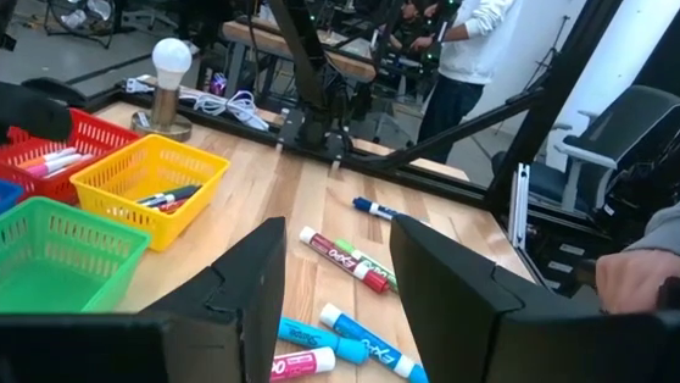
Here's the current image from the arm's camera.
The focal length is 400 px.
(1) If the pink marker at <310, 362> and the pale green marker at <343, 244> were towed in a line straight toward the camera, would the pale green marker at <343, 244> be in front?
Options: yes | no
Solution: no
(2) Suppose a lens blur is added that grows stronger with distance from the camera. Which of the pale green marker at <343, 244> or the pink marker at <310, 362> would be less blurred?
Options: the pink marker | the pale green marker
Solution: the pink marker
